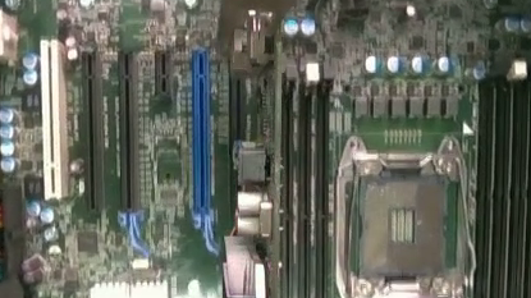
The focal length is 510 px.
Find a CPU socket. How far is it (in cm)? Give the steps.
Location: (398, 220)
Endpoints: (335, 225), (463, 225)
Apparent span = 463 - 335 = 128 px
Physical span ≈ 7.6 cm
Distance from the camera = focal length · physical span / apparent span = 510 · 7.6 / 128 = 30.3 cm
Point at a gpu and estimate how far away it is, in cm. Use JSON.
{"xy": [242, 297], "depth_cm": 13.2}
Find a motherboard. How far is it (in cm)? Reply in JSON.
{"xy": [159, 124], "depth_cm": 28.8}
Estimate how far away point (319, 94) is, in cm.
28.3
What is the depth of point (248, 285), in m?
0.135
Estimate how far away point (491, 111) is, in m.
0.285
